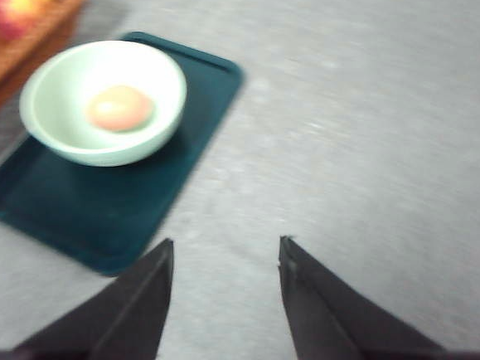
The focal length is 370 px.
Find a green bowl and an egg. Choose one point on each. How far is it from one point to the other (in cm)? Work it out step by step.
Green bowl: pixel (56, 94), depth ≈ 35.1 cm
Egg: pixel (121, 107), depth ≈ 36.3 cm
Gap across the image ≈ 5.7 cm
Depth gap = 36.3 - 35.1 = 1.2 cm
Total distance = √(gap across the image² + depth gap²) = √(5.7² + 1.2²) = 5.8 cm
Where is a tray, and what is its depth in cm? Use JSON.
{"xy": [99, 215], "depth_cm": 33.1}
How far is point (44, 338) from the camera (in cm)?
7.1
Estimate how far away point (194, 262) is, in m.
0.312
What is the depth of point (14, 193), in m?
0.341
